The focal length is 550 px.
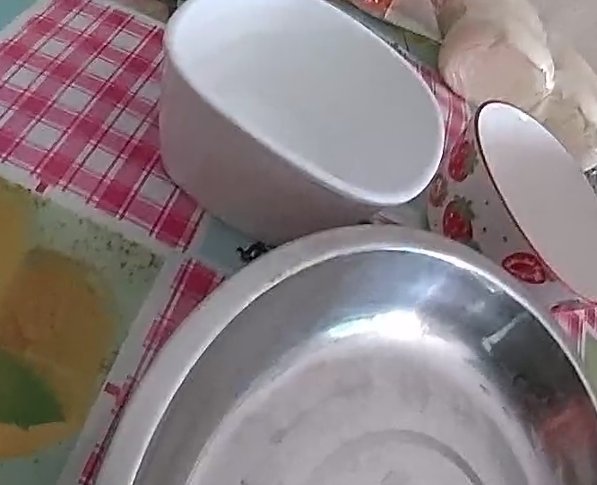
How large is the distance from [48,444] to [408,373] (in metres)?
0.13

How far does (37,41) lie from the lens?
23.3cm

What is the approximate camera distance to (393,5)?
1.211 ft

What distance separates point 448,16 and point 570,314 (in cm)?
23.0

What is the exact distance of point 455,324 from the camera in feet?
0.66

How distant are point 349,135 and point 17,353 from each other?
7.06 inches

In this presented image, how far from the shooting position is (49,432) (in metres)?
0.15

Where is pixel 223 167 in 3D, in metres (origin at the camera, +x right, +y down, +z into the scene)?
(-0.025, -0.027, 0.192)

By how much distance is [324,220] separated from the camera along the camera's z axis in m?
0.20

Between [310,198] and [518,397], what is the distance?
0.380ft

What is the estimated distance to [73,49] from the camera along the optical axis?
0.786ft

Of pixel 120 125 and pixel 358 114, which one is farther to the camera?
pixel 358 114

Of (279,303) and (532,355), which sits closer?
(279,303)

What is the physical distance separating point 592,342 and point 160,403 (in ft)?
1.07

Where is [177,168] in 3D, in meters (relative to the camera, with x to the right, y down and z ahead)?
(-0.046, -0.030, 0.215)

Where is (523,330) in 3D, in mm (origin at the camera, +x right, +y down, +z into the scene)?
(90, 28, 205)

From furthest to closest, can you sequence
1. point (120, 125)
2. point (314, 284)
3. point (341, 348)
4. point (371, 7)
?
point (371, 7)
point (120, 125)
point (341, 348)
point (314, 284)

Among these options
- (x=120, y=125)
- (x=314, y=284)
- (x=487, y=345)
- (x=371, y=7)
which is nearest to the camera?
(x=314, y=284)

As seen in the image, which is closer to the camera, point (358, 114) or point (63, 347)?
point (63, 347)

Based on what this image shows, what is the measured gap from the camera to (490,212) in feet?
0.78

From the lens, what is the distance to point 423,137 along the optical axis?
0.737 feet

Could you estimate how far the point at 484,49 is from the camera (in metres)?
0.35
